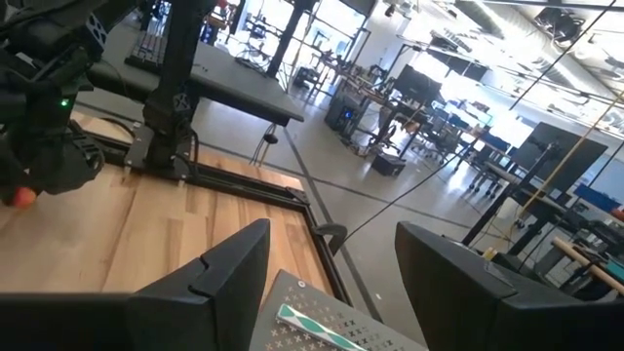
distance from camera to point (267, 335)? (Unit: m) 0.288 m
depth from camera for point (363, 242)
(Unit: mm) 2694 mm
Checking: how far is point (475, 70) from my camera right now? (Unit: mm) 5084 mm
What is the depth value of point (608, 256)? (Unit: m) 2.309 m
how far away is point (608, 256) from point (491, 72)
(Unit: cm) 358.9 cm
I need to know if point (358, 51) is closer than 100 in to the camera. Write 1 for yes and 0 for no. 0
